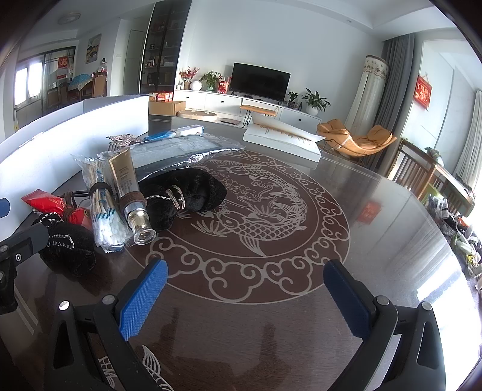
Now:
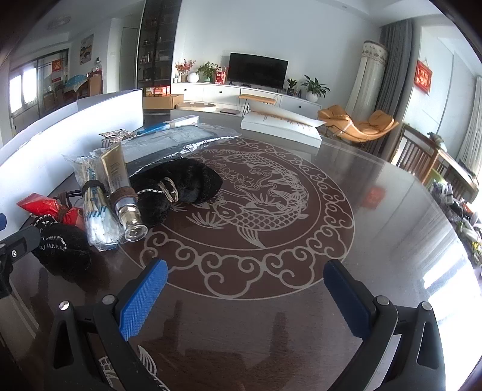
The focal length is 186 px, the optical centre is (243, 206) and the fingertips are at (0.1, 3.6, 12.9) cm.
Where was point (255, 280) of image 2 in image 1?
[256, 286]
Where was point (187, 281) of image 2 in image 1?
[192, 285]
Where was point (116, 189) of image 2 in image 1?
[125, 193]
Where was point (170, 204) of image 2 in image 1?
[176, 211]
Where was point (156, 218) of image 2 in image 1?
[163, 224]
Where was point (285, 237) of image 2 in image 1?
[285, 247]
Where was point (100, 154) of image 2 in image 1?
[108, 157]
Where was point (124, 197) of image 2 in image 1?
[134, 202]
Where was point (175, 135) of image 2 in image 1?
[182, 144]
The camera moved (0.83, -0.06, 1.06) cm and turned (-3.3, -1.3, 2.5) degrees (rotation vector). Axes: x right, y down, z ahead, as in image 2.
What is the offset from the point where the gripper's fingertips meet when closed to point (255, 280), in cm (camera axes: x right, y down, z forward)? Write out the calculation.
In image 1: (256, 286)
Lens distortion: small
Without the rotation = (256, 286) rotated by (3.3, 1.3, -2.5) degrees = (263, 273)
Shift in x = 263 − 255 = 8 px, too small to triangulate
Depth ≈ 14.9 cm
Right of the camera ≈ 0.9 cm
Down from the camera ≈ 6.3 cm
From the fingertips = (right, down, depth) − fingertips = (0.9, 6.3, 14.9) − (0.1, 3.6, 12.9) = (0.8, 2.7, 2.0) cm
Between the fingers? no
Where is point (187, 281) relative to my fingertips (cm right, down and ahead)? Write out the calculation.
In image 1: (192, 285)
Lens distortion: small
Without the rotation = (192, 285) rotated by (3.3, 1.3, -2.5) degrees = (201, 274)
Shift in x = 201 − 187 = 14 px
Pixels from centre = 201 − 243 = -42 px
Depth = (focal length × move right − pixels from centre × move ahead) ÷ shift = (186 × 0.83 − (-42) × 1.06) ÷ 14 = (154.38 − (-44.52)) ÷ 14 = 198.9 ÷ 14 = 14.2 cm
Right of the camera ≈ -4.7 cm
Down from the camera ≈ 6.3 cm
From the fingertips = (right, down, depth) − fingertips = (-4.7, 6.3, 14.2) − (0.1, 3.6, 12.9) = (-4.8, 2.7, 1.3) cm
Between the fingers? no
